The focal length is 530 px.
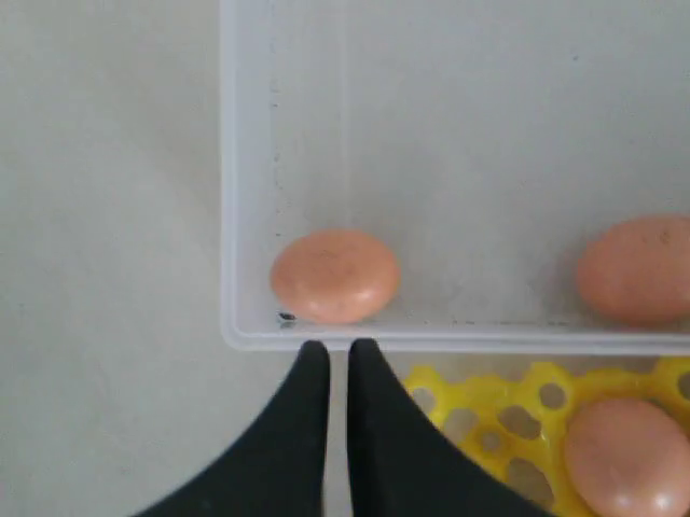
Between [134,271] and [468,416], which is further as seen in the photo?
[134,271]

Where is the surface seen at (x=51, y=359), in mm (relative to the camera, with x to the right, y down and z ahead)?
(-153, 66, 282)

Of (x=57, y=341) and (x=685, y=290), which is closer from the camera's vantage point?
(x=685, y=290)

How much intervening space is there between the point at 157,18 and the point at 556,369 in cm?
27.3

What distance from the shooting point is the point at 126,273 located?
11.13 inches

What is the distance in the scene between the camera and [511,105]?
0.866 feet

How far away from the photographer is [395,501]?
6.2 cm

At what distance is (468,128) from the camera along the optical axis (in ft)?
0.871

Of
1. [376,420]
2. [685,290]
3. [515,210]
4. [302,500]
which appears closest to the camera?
[302,500]

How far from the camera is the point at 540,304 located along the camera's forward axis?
0.247 metres

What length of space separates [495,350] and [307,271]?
0.307 feet

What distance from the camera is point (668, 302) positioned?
20.2cm

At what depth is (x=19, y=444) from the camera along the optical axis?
277 millimetres

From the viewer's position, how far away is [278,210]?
274 millimetres

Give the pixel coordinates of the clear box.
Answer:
[245, 162]

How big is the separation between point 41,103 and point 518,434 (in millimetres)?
302

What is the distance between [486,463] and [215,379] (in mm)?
134

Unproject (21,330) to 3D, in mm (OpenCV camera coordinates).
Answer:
(-172, 51, 287)
